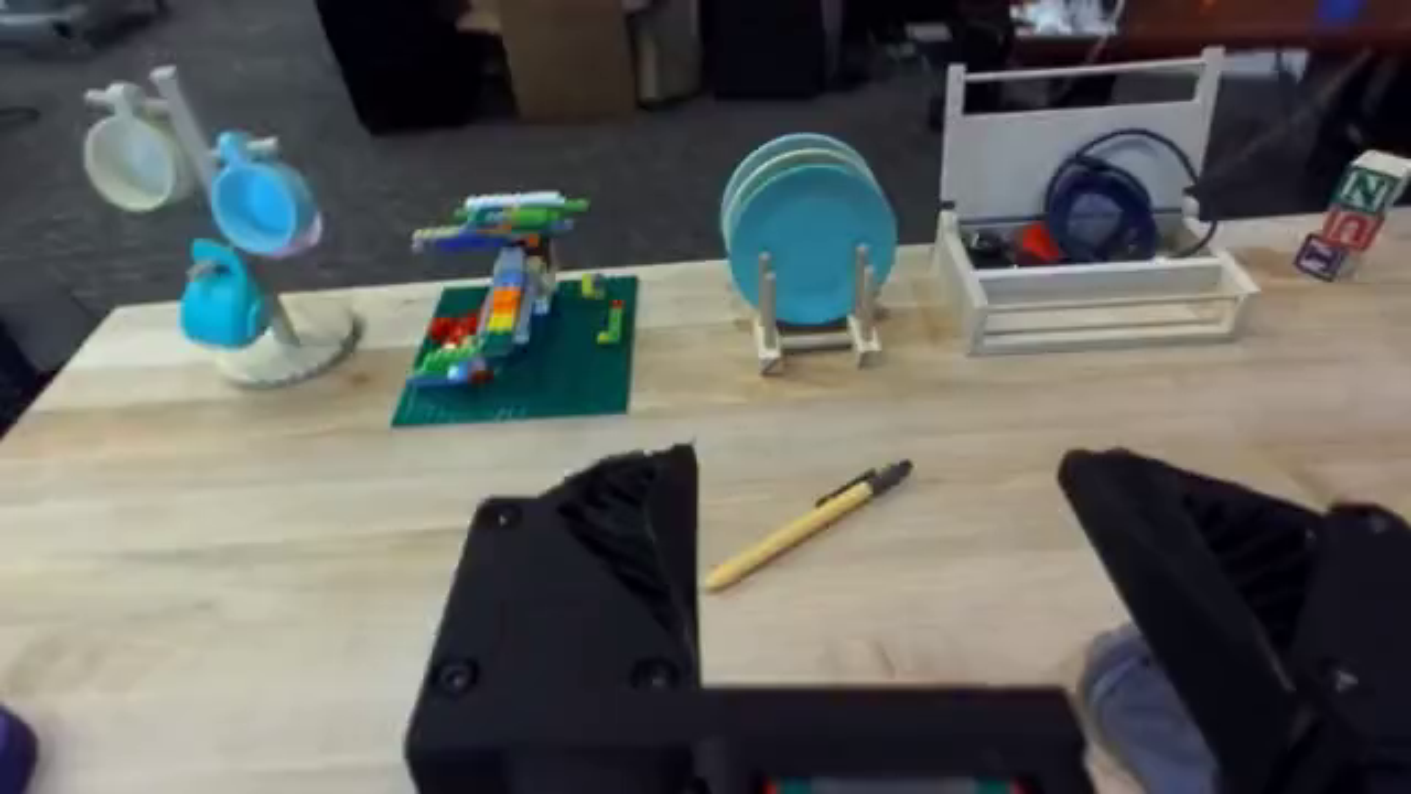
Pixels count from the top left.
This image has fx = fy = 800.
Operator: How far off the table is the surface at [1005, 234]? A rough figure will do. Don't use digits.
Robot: Thirty-seven millimetres.
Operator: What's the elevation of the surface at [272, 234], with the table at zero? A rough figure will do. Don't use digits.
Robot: One hundred six millimetres.
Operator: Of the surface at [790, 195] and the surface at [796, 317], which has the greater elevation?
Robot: The surface at [790, 195].
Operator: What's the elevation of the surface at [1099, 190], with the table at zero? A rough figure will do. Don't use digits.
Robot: Sixty-five millimetres.
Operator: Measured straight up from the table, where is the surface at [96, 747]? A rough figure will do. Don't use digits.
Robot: Zero millimetres.
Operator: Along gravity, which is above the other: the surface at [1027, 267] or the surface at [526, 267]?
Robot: The surface at [526, 267].
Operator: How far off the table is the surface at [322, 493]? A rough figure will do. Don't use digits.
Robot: Zero millimetres.
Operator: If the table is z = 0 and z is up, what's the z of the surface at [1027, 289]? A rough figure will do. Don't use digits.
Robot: Thirty millimetres.
